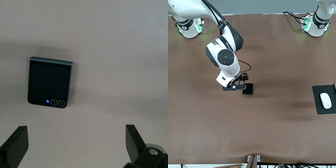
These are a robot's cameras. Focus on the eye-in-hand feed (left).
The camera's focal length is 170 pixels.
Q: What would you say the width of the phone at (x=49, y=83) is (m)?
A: 0.070 m.
